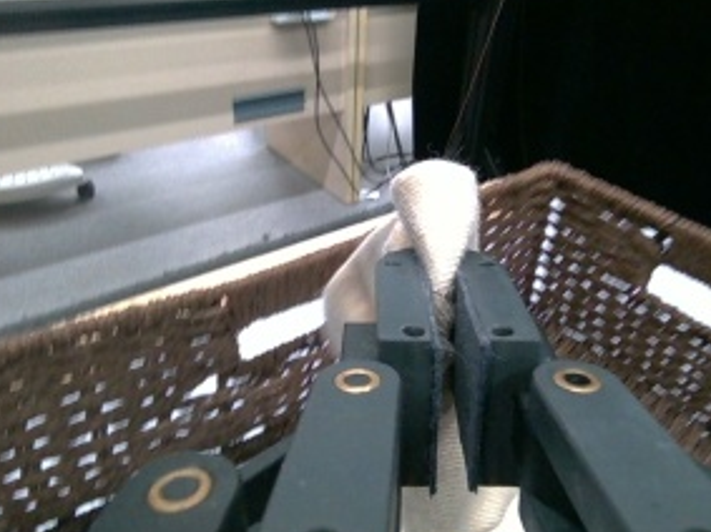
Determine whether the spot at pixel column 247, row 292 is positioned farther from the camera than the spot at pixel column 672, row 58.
No

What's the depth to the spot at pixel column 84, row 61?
About 122 centimeters from the camera.

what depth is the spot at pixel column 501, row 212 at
34 centimeters from the camera.

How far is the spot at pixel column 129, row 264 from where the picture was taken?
I'd estimate 153 centimeters.

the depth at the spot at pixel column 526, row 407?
I'd say 8 centimeters.

